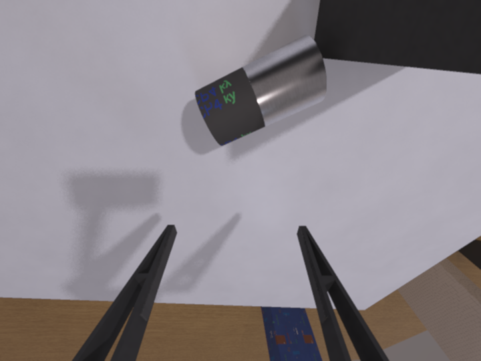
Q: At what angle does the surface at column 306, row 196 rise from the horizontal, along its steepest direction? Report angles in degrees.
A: 0 degrees
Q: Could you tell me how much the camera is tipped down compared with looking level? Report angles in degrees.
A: 54 degrees
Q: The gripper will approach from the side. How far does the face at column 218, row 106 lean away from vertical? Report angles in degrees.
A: 62 degrees
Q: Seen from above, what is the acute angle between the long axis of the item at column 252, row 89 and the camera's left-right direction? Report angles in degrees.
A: 23 degrees
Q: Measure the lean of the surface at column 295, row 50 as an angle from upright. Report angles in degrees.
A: 33 degrees
